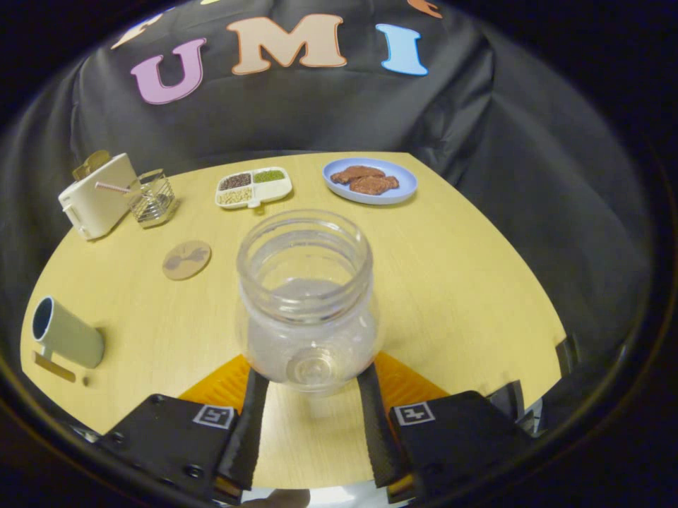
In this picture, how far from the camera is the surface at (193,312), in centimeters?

24.1 cm.

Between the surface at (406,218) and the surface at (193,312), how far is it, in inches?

14.6 in.

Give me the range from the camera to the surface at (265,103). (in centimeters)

54.9 cm.

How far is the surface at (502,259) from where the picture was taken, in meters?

0.338 m.

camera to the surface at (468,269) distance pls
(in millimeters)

316 mm.

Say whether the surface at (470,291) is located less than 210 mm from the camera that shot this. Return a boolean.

False

